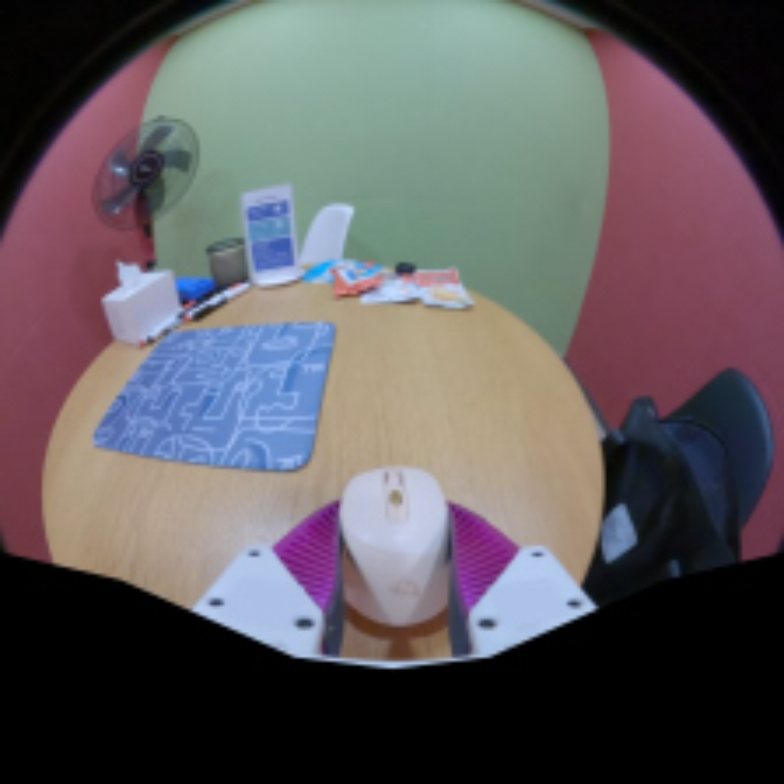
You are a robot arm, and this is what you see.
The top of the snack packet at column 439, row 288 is 20 millimeters above the work surface.
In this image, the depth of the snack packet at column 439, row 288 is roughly 533 millimeters.
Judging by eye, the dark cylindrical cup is 514 millimeters from the camera.
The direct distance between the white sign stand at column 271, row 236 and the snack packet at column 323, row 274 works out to 139 millimeters.
